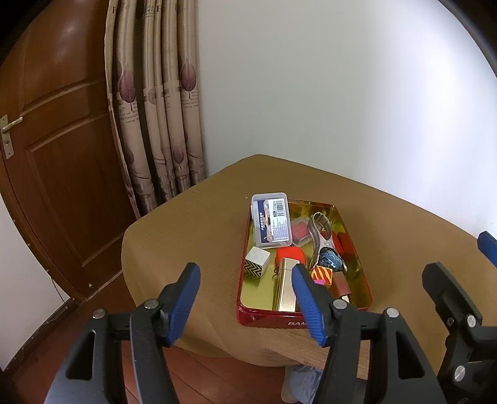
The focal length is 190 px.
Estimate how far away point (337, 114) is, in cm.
52.9
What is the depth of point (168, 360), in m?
0.591
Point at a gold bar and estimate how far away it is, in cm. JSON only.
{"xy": [284, 287], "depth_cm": 23.9}
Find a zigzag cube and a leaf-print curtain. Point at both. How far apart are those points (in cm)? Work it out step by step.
Zigzag cube: pixel (257, 265), depth ≈ 27.0 cm
Leaf-print curtain: pixel (161, 124), depth ≈ 71.0 cm
Gap in the image plane ≈ 60.2 cm
Depth gap = 71.0 - 27.0 = 44.0 cm
Straight-line distance = √(gap in the image plane² + depth gap²) = √(60.2² + 44.0²) = 74.6 cm
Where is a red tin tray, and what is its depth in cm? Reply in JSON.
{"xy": [353, 261], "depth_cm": 26.8}
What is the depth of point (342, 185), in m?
0.563
